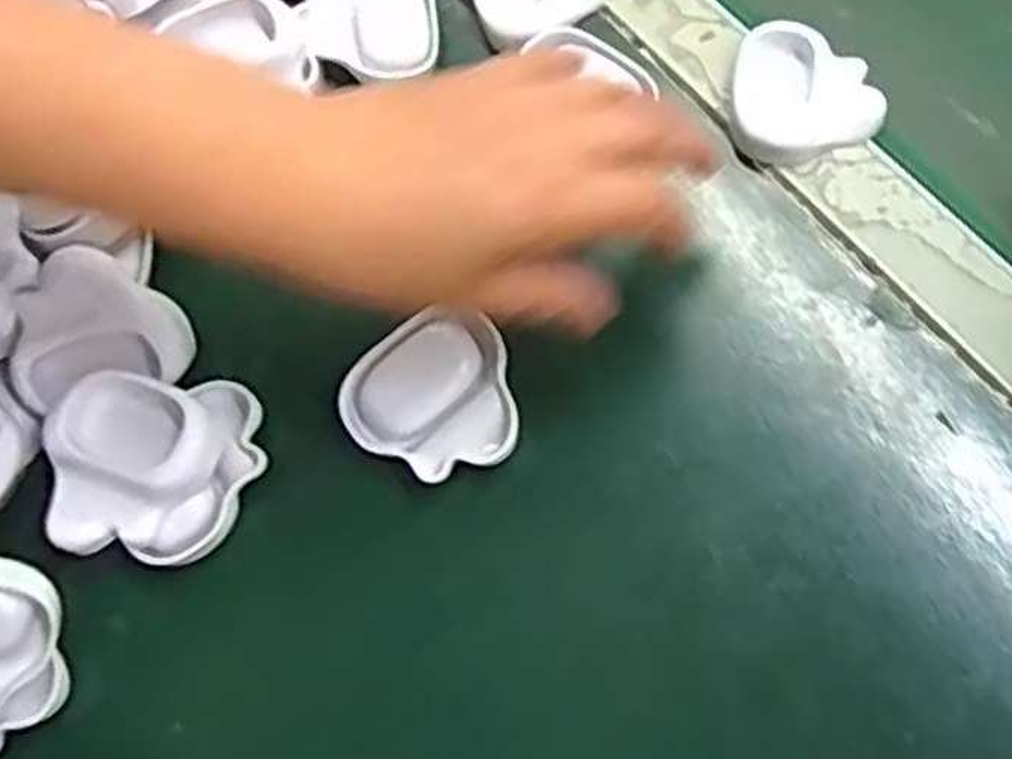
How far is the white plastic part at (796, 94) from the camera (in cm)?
41.9
